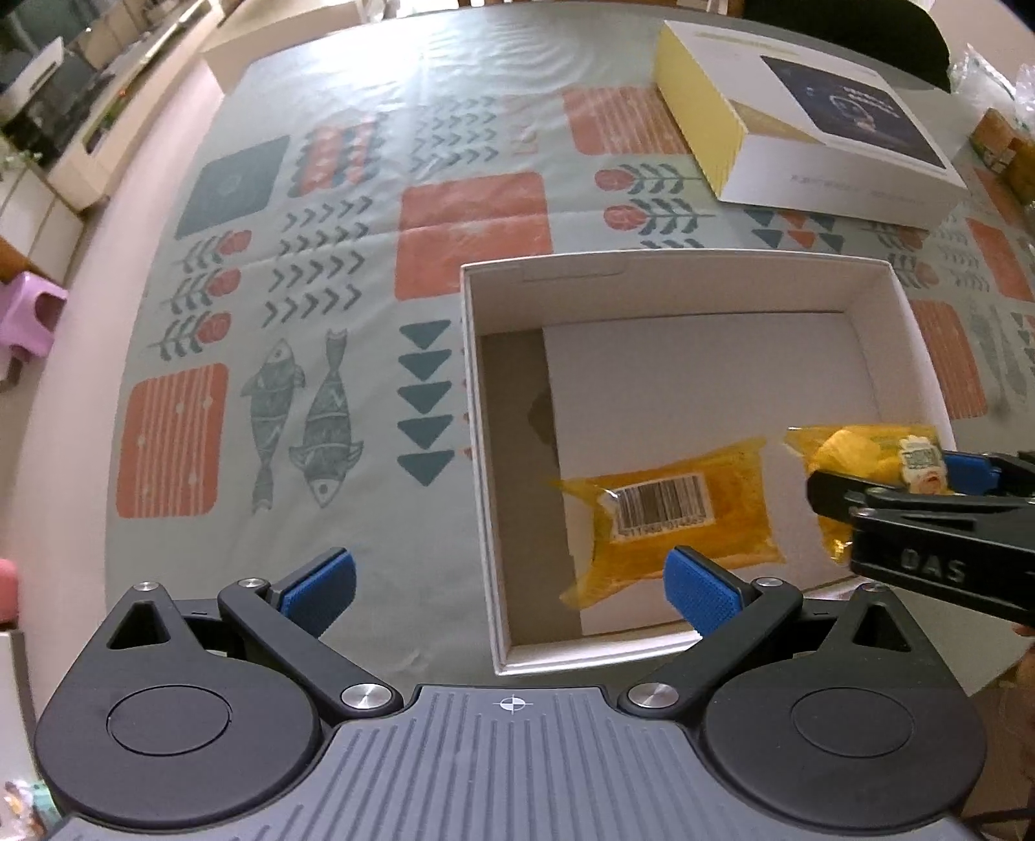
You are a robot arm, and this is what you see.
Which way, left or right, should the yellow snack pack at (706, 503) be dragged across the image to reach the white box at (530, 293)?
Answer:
Left
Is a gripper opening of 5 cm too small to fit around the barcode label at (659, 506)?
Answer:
No
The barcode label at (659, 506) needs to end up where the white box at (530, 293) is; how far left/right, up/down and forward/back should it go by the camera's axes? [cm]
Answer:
Left: 5 cm / up: 10 cm / forward: 4 cm
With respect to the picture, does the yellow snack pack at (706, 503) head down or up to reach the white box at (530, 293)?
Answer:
Up
